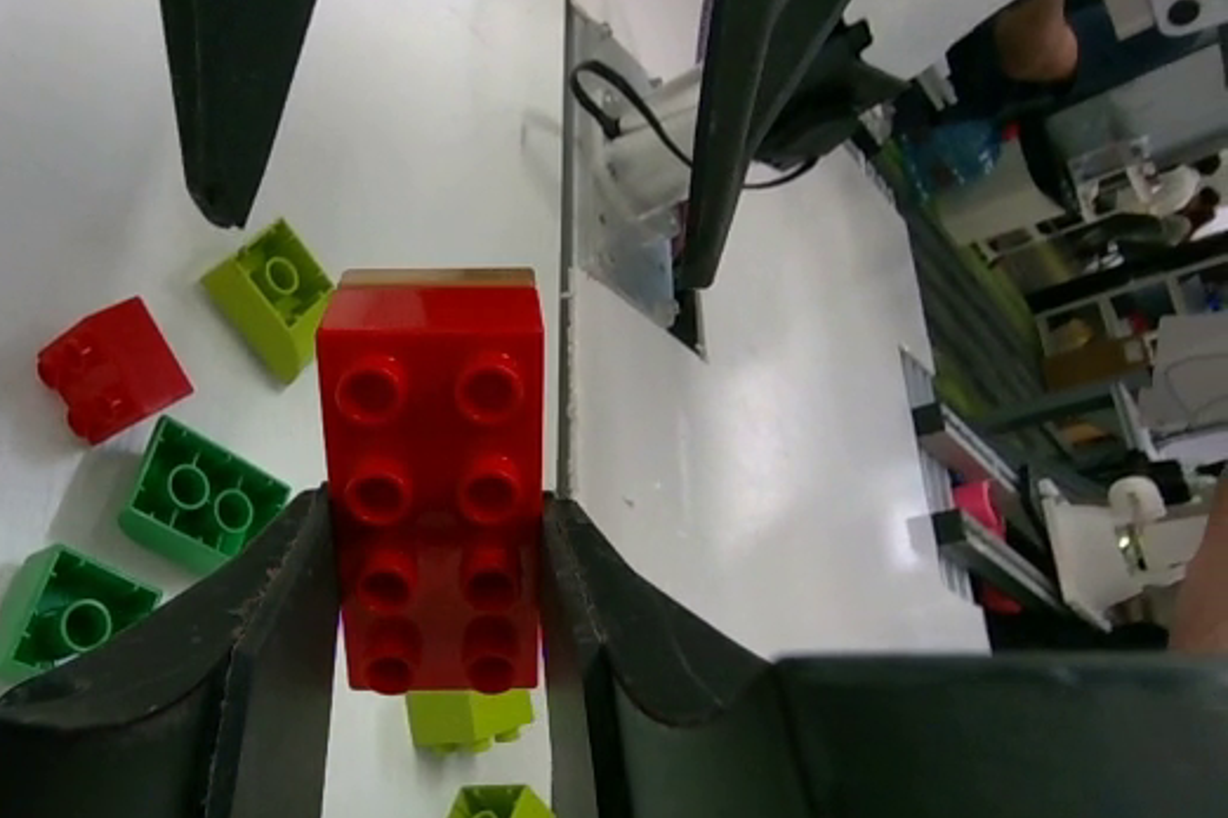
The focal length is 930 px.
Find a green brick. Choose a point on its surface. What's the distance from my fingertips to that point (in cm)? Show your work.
Where the fingertips would meet: at (440, 519), depth ≈ 14.9 cm
Green brick: at (272, 286), depth ≈ 31.0 cm
Ahead = object depth − fingertip depth = 31.0 − 14.9 = 16.1 cm
Right of the fingertips ≈ -6.4 cm
Down from the fingertips ≈ -5.8 cm
Straight-line distance = √(ahead² + right² + down²) = √(16.1² + (-6.4)² + (-5.8)²) = 18.3 cm
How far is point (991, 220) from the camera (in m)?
4.140
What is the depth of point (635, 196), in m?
0.532
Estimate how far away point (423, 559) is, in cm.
14.0
